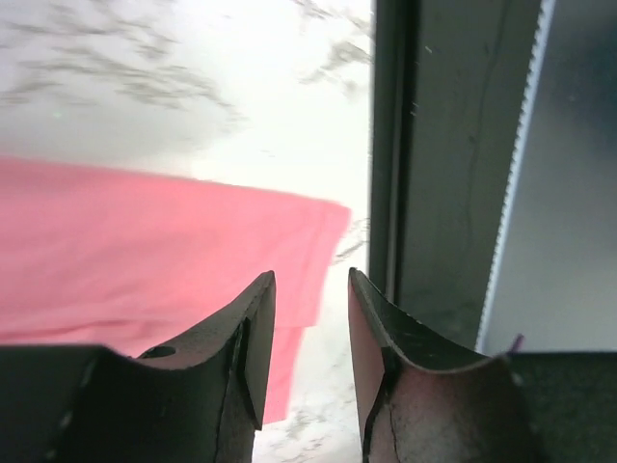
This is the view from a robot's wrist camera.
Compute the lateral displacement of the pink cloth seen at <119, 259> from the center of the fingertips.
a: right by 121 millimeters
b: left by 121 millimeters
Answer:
b
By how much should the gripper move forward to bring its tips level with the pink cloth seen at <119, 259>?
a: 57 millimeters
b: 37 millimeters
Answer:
a
